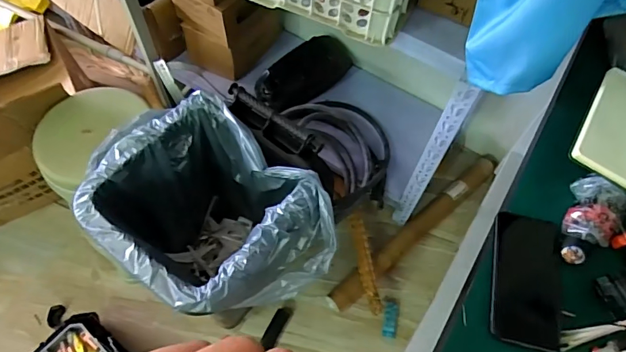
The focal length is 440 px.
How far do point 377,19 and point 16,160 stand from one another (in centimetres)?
102.5

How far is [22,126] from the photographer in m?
1.093

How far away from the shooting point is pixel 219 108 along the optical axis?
101.3cm

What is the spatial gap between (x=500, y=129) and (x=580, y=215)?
1027 millimetres

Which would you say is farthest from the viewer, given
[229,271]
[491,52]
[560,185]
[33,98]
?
[33,98]

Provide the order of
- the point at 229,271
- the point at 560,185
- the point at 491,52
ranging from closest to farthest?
the point at 560,185 < the point at 491,52 < the point at 229,271

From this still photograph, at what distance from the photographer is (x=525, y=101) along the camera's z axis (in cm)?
137.4

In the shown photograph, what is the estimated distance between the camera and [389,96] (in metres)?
1.551

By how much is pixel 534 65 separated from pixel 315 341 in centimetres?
92.9

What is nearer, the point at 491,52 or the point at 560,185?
the point at 560,185

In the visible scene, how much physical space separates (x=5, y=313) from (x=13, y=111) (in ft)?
2.054

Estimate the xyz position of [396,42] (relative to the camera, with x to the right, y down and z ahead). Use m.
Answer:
(0.161, -0.259, 0.855)

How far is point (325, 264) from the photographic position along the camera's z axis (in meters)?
0.889

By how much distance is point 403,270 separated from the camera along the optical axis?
55.52 inches

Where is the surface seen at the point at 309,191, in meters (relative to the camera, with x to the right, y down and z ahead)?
(-0.007, 0.033, 0.910)

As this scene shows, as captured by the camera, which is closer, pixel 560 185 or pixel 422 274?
pixel 560 185

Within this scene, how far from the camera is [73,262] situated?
1340 millimetres

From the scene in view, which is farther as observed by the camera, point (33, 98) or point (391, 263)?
point (391, 263)

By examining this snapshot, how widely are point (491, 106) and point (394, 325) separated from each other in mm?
791

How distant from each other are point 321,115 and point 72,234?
0.856 meters

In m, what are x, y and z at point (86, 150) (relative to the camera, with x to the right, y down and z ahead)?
(-0.545, -0.060, 1.060)

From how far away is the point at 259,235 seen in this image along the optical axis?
865 millimetres

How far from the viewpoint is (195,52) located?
1513 mm
